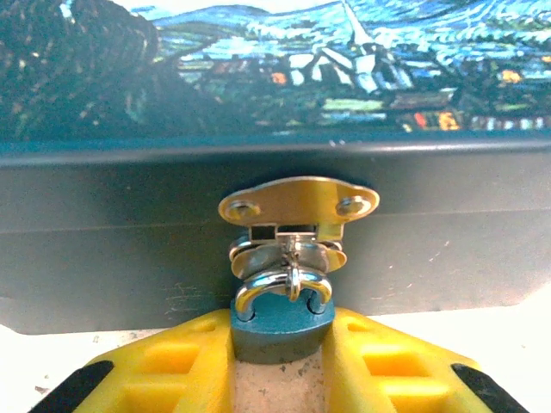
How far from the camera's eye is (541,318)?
0.340 feet

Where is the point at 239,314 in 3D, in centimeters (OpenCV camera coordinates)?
(-0.8, 2.4, 7.5)

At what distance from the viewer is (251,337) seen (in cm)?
7.7

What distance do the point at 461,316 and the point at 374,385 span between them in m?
0.062

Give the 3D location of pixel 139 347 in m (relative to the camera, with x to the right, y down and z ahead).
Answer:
(-0.028, 0.029, 0.068)

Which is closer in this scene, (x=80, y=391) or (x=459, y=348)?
(x=80, y=391)

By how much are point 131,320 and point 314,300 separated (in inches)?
1.97

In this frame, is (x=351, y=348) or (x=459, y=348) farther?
(x=459, y=348)

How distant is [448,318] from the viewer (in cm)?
10.3

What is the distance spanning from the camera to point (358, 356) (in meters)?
0.066

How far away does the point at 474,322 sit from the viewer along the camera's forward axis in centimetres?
10.2

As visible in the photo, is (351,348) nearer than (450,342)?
Yes

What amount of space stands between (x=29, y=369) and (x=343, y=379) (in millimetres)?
86

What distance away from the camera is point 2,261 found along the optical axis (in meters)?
0.064

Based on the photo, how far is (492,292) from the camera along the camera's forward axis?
96 millimetres

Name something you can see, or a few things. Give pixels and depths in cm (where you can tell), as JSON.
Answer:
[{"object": "starry-night tin box", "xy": [258, 86]}, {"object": "padlock", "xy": [278, 322], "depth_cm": 7.6}, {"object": "brass hasp", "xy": [297, 206], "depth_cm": 5.5}]

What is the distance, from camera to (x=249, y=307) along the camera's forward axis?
0.073 meters
